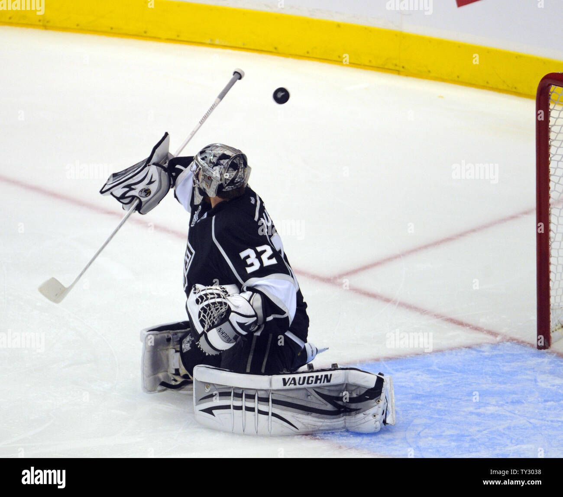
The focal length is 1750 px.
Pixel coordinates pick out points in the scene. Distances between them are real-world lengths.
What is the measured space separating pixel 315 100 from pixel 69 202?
14.9ft

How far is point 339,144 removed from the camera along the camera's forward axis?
39.7 feet

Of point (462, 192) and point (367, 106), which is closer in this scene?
point (462, 192)

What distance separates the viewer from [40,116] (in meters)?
11.9

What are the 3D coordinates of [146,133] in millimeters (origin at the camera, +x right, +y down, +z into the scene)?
(-903, -772, 11727)

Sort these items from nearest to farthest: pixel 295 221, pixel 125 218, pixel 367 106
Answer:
pixel 125 218 < pixel 295 221 < pixel 367 106

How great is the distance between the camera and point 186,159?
6184mm

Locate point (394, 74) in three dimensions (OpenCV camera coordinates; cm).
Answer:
(96, -149, 1497)

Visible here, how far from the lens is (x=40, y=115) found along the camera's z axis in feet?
38.9

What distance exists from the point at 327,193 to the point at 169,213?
1179 mm

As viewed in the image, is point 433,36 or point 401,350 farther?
point 433,36

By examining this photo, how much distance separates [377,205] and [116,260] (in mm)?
2313

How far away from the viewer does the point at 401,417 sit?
18.4ft

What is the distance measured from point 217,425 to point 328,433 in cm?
34

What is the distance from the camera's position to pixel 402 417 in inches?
221

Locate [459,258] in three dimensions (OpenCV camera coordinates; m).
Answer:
(0.89, 0.05, 8.79)

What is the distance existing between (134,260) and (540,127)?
87.6 inches

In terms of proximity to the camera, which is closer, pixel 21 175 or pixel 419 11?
pixel 21 175

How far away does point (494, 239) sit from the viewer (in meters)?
9.34

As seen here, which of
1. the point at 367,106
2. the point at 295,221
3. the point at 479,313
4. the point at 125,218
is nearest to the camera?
the point at 125,218

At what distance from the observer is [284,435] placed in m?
5.30

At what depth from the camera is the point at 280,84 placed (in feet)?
45.8

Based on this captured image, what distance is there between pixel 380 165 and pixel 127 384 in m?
5.66
